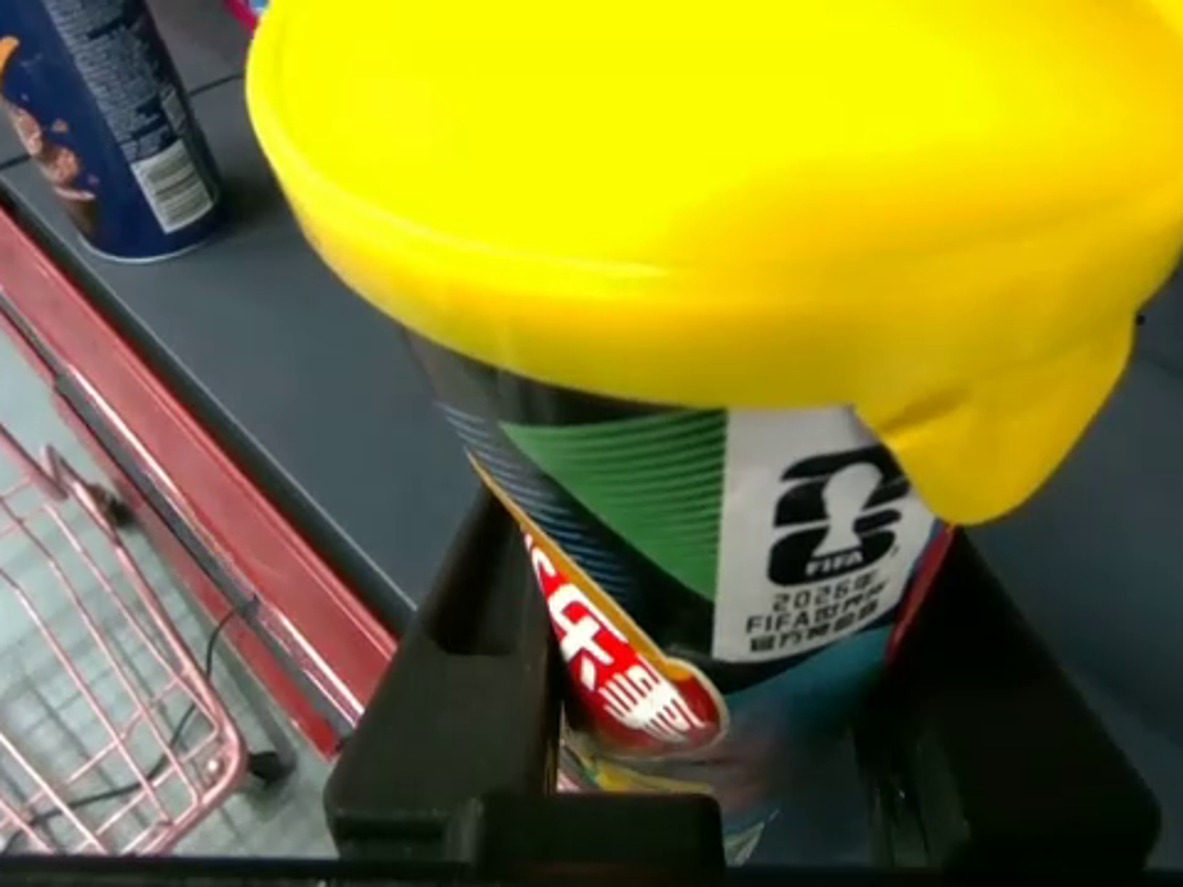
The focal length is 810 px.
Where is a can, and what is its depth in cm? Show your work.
Location: (67, 57)
Edge pixels: (28, 149), (168, 61)
Apparent span = √((168 − 28)² + (149 − 61)²) = 165 px
Physical span ≈ 6.1 cm
Depth = focal length × physical span ÷ apparent span = 810 × 6.1 ÷ 165 = 29.9 cm
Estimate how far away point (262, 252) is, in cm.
35.2
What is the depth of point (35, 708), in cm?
116.7
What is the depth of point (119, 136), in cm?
30.3
